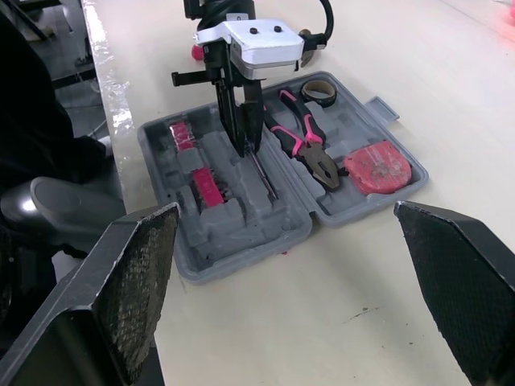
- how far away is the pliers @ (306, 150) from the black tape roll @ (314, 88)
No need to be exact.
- 108 mm
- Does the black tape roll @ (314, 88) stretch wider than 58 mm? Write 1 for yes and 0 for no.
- 0
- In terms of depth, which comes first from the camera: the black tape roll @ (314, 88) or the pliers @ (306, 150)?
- the pliers
